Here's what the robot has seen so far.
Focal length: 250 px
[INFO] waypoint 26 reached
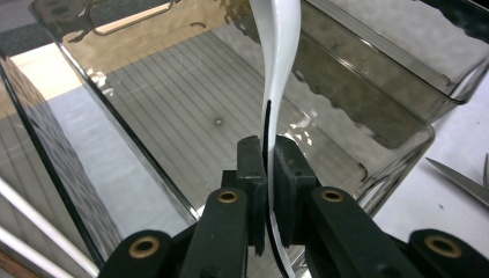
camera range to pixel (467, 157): 253 mm
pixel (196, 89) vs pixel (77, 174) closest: pixel (77, 174)
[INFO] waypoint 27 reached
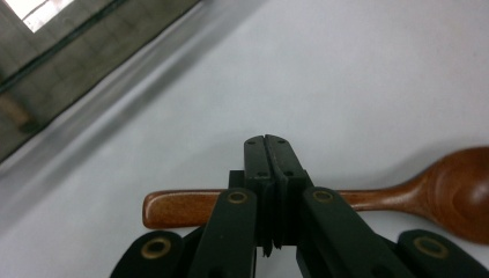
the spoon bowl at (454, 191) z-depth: 108 mm
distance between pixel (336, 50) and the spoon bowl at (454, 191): 83 mm
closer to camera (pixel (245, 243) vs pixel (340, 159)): pixel (245, 243)
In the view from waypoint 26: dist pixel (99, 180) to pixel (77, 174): 22 mm
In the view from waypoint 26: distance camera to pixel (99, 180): 197 mm
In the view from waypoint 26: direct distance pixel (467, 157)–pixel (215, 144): 254 mm
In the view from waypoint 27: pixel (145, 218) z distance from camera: 91 mm
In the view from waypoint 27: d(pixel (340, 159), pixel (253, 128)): 42 mm
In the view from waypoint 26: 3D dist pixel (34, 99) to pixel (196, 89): 129 mm
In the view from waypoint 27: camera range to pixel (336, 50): 126 mm
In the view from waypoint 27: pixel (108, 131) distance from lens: 115 mm
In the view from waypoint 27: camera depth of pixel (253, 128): 117 mm
